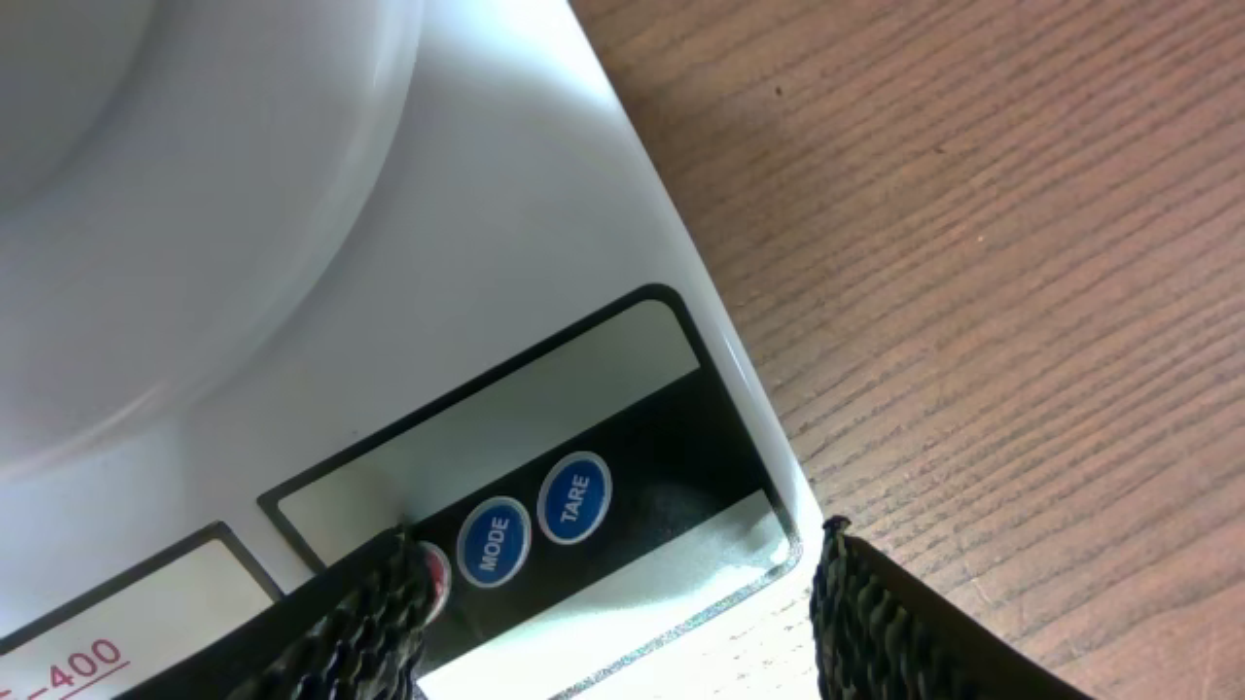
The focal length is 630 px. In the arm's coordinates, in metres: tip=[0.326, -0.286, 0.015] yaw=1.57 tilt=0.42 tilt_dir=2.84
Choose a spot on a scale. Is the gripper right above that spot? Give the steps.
Scale: pixel (364, 319)
Where the gripper would land: (616, 558)
Error right in the image ≈ -0.036 m
Error up in the image ≈ 0.038 m
Image right, in the arm's axes = (cos(yaw), sin(yaw)) = (cos(1.57), sin(1.57)) = (0.001, 1.000)
Image up, in the arm's axes = (-sin(yaw), cos(yaw)) = (-1.000, 0.001)
Move = error right * image right + error up * image up = -0.036 * (0.001, 1.000) + 0.038 * (-1.000, 0.001) = (-0.038, -0.036) m
New position = tip + move = (0.326, -0.286) + (-0.038, -0.036) = (0.288, -0.322) m
Distance to move = sqrt((-0.038)^2 + (-0.036)^2) = 0.052 m
Lined up (within 0.02 m)? 0.052 >= 0.02, so no
